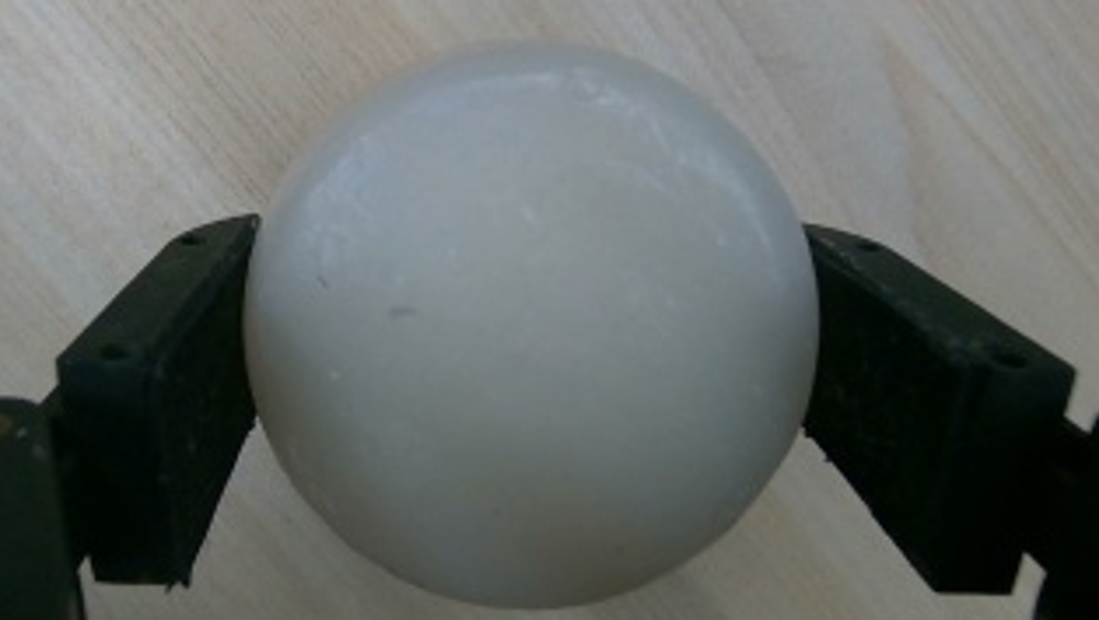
would the round white soap bar @ 530,299 be more than 0.03 metres across
Answer yes or no.
Yes.
Can you tell how far the round white soap bar @ 530,299 is from the camera?
0.076 metres.
